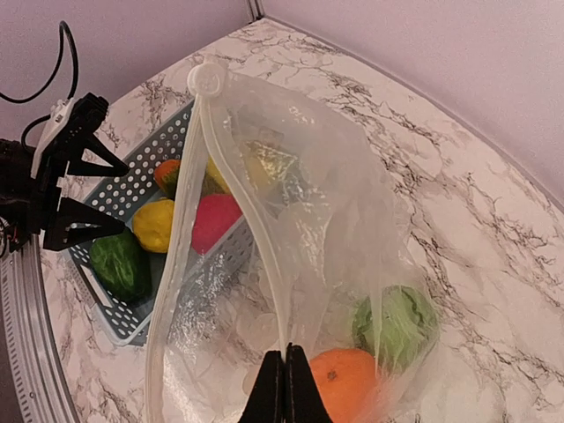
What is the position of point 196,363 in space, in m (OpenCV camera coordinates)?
(-0.089, 0.174, 0.305)

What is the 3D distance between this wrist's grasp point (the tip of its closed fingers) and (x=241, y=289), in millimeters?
255

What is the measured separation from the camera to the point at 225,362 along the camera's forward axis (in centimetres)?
30.1

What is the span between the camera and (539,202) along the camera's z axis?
1.013 feet

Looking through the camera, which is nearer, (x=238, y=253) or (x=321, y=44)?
(x=238, y=253)

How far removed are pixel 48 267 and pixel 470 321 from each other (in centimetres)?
62.5

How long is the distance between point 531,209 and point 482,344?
0.199 m

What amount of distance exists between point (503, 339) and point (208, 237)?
0.350 m

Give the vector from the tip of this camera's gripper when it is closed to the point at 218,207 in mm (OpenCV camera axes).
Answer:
(-63, -53, 240)

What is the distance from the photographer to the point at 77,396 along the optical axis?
0.298 meters

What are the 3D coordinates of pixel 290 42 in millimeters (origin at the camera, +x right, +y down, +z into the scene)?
(34, -364, 598)

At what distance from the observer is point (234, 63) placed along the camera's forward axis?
595 mm

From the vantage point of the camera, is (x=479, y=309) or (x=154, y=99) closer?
(x=479, y=309)

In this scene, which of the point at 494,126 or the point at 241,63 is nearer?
the point at 494,126

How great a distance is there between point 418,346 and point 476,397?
94 millimetres

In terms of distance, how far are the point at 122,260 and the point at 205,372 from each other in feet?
0.526

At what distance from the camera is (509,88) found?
1.009 ft

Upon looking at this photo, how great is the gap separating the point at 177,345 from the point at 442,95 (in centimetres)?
53.5

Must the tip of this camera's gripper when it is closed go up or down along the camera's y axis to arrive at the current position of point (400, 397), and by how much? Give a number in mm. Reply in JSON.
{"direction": "down", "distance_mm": 137}

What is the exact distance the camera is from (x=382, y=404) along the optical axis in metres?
0.243

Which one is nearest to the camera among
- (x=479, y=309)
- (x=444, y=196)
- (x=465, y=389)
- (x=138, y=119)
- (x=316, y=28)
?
(x=465, y=389)

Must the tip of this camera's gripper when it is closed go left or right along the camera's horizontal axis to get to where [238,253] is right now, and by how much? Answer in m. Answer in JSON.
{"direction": "left", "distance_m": 0.041}

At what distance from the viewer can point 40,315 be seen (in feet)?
1.223

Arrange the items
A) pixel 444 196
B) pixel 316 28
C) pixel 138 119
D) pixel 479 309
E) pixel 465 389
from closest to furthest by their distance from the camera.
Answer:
pixel 465 389
pixel 479 309
pixel 444 196
pixel 138 119
pixel 316 28

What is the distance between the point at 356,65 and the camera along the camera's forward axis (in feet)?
1.686

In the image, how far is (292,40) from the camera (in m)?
0.604

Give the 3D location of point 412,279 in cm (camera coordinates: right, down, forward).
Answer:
(15.2, 7.8, 30.6)
